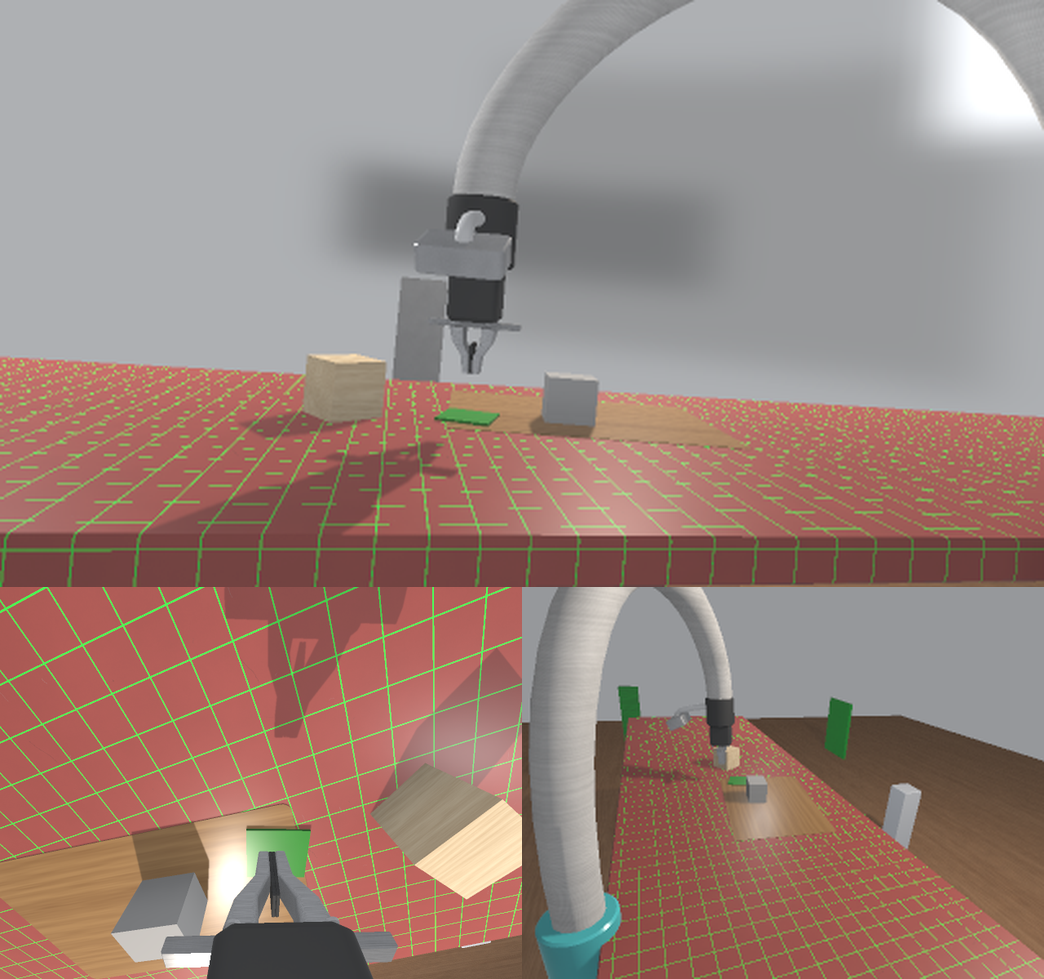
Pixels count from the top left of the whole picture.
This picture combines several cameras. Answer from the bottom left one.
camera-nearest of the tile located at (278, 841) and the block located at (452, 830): block
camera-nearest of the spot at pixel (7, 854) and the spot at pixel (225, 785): spot at pixel (225, 785)
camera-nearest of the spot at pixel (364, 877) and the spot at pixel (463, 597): spot at pixel (463, 597)
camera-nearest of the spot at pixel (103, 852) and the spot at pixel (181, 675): spot at pixel (181, 675)
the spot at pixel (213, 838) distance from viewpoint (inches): 7.2
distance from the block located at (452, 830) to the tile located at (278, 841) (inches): 4.5
